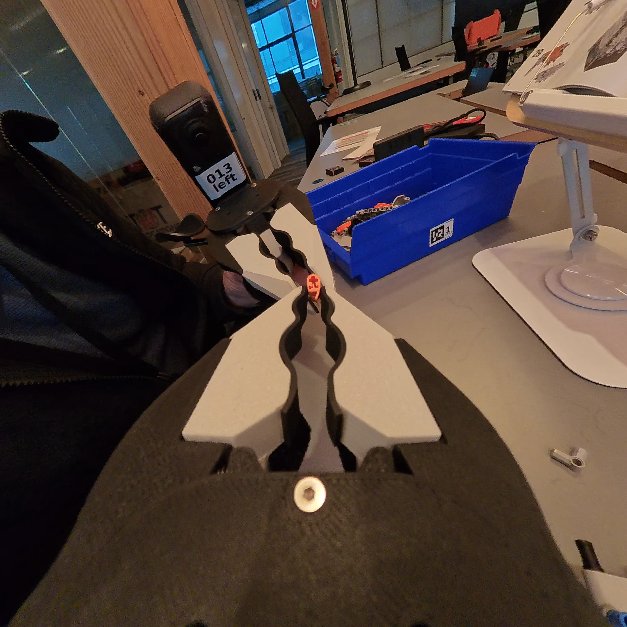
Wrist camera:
1. How big is the depth gap between point 238,123 and point 530,253 in centimeters? Digits only.
360.0
2. What's the camera depth reading for point 533,288 in centimeters? Digits only.
30.3
3. is the camera less than 68 centimeters away from point 334,133
No
4. Give me the range from the camera to point 8,29. I need it in centimeters. Digits only.
190.2
5. Find the depth of point 69,420. I need it in centimeters. Digits only.
22.6
6. How far from the camera would you say point 325,387 is in centimeters? Digits only.
29.4
7. How far do you reckon point 8,29 is from point 530,253 in centimeters? Digits only.
353.8
